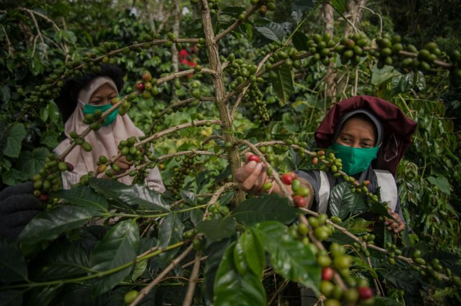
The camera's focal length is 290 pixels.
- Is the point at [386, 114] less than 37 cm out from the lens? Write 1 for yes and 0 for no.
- 0
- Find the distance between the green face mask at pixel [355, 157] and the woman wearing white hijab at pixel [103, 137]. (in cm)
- 89.5 cm.
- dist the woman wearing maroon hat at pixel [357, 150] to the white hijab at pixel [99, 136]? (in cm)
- 91.9 cm.
